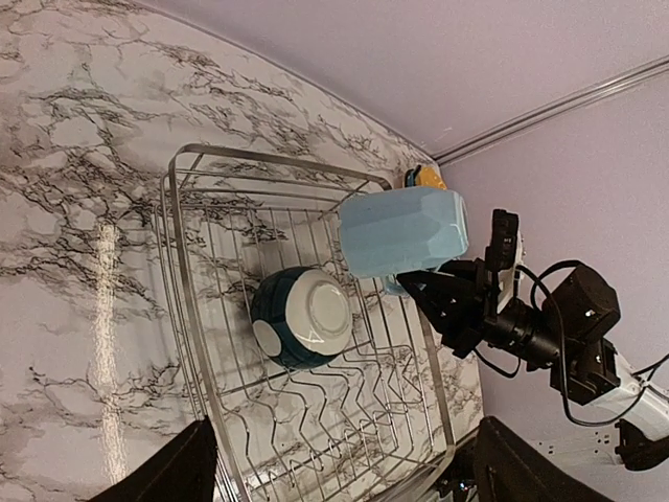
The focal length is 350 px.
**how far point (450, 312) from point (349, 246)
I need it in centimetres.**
about 12.3 cm

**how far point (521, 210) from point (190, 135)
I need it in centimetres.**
about 77.1 cm

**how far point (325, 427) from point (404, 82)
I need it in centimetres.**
about 64.7 cm

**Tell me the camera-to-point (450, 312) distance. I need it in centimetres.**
about 34.3 cm

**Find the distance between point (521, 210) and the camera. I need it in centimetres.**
about 81.5 cm

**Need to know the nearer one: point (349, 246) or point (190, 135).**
point (349, 246)

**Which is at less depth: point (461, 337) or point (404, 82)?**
point (461, 337)

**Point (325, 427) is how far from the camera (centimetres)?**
about 41.6 cm

